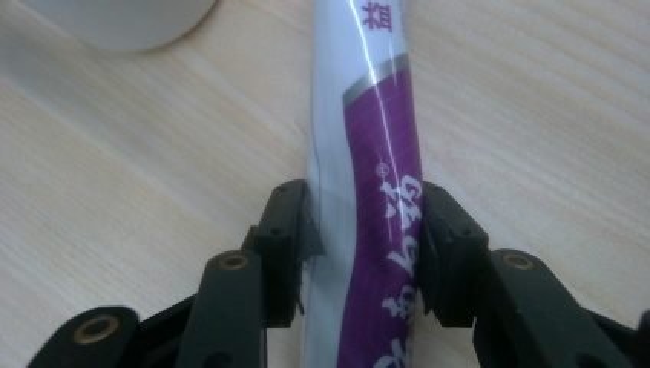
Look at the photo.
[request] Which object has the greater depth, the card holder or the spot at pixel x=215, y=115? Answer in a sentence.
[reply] I don't see the card holder anywhere in the frame.
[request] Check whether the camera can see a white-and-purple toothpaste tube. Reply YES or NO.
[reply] YES.
